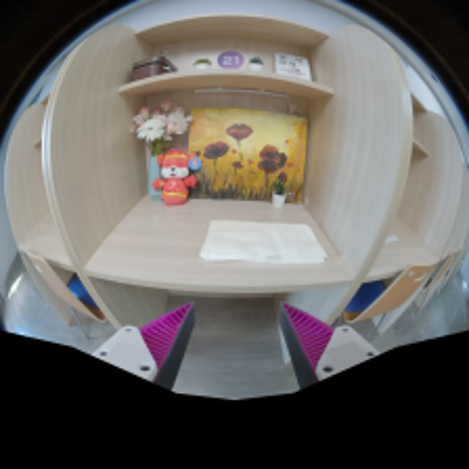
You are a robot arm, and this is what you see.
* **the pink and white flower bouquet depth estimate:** 554 mm
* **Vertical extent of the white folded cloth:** 16 mm
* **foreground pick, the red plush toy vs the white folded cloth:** the white folded cloth
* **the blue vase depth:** 657 mm
